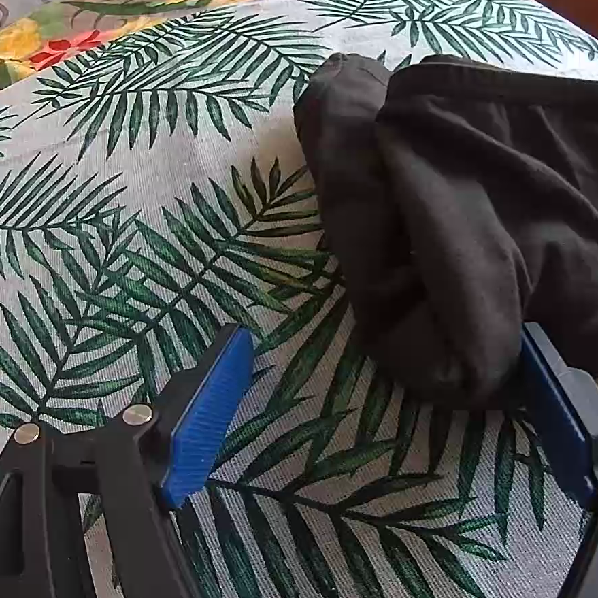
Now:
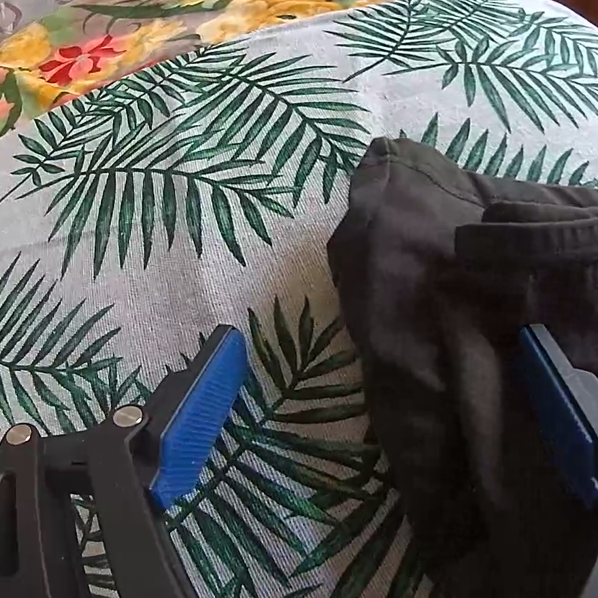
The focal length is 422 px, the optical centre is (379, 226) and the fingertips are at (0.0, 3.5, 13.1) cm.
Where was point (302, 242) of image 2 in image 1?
[275, 126]
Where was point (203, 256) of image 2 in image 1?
[198, 136]
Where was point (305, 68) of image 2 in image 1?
[282, 23]
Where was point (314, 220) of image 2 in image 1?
[285, 113]
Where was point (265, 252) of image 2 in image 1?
[246, 132]
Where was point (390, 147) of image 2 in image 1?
[343, 57]
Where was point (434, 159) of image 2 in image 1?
[376, 66]
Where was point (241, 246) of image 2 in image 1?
[228, 129]
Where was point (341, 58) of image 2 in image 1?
[311, 17]
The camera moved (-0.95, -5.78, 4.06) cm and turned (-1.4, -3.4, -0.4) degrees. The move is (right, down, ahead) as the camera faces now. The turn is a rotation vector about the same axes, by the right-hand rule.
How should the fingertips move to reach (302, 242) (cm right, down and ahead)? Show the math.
In image 1: (275, 126)
Lens distortion: small
With the camera's turn undone = (275, 126) rotated by (1.4, 3.4, 0.4) degrees = (301, 116)
Disparity in y = 116 - 242 = -126 px
Pixels from centre = 116 - 226 = -110 px
Depth = (focal length * move down - pixels from centre * move ahead) / disparity = (422 * (-5.78) - (-110) * 4.06) / (-126) = (-2439.16 - (-446.6)) / (-126) = -1992.56 / (-126) = 15.8 cm
Right of the camera = (x - centre x) * depth / focal length = (302 - 379) * 15.8 / 422 = -2.9 cm
Down from the camera = (y - centre y) * depth / focal length = (242 - 226) * 15.8 / 422 = 0.6 cm
From the fingertips = (right, down, depth) - fingertips = (-2.9, 0.6, 15.8) - (0.0, 3.5, 13.1) = (-2.9, -2.9, 2.7) cm
Is that point where the fingertips would close? no
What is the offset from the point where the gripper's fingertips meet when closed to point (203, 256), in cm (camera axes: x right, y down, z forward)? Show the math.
In image 1: (198, 136)
Lens distortion: too large to triangulate
Depth by eye ≈ 14.3 cm
Right of the camera ≈ -6.4 cm
Down from the camera ≈ 1.1 cm
From the fingertips = (right, down, depth) - fingertips = (-6.4, 1.1, 14.3) - (0.0, 3.5, 13.1) = (-6.4, -2.4, 1.2) cm
Is that point where the fingertips would close? no
